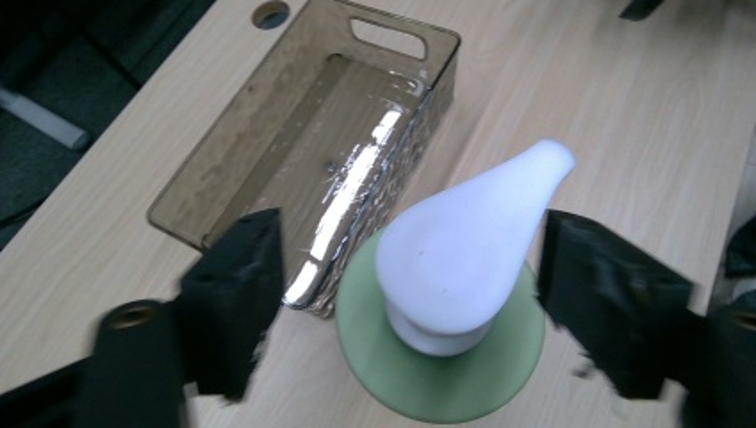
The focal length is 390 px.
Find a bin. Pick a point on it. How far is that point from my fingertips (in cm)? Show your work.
Where the fingertips would meet: at (411, 239), depth ≈ 11.4 cm
Bin: at (223, 188), depth ≈ 36.8 cm
Ahead = object depth - fingertip depth = 36.8 - 11.4 = 25.4 cm
Right of the fingertips ≈ -15.6 cm
Down from the fingertips ≈ -3.2 cm
Distance = sqrt(ahead^2 + right^2 + down^2) = sqrt(25.4^2 + (-15.6)^2 + (-3.2)^2) = 30.0 cm
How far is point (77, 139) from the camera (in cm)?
118.4
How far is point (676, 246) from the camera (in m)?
0.32
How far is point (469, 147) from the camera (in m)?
0.37
